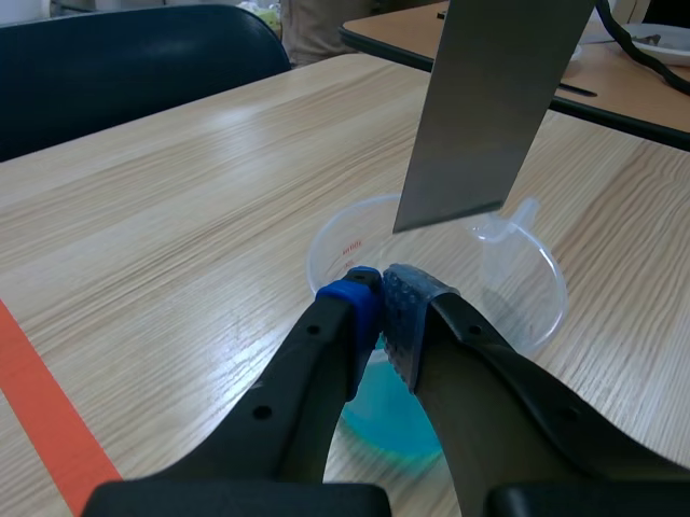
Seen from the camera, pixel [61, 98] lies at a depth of 42.1 cm.
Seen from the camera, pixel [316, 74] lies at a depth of 53.6 cm.
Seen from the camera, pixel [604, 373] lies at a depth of 22.5 cm.
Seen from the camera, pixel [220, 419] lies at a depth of 20.0 cm.
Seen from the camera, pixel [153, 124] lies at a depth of 42.4 cm.
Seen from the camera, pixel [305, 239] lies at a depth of 29.9 cm.
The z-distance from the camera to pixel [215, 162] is 37.3 cm.
